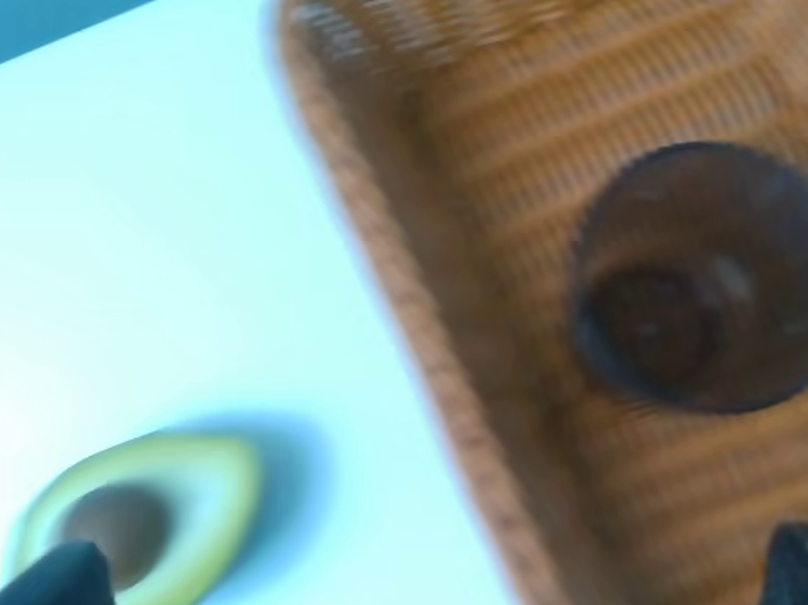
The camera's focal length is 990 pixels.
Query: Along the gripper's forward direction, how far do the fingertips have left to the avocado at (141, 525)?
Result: 6.7 in.
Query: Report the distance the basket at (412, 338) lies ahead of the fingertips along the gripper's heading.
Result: 7.0 in.
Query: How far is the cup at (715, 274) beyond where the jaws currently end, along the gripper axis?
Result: 8.7 in.
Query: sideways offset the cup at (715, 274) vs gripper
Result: 4.1 in right.
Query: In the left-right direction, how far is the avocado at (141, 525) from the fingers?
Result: 3.4 in left.
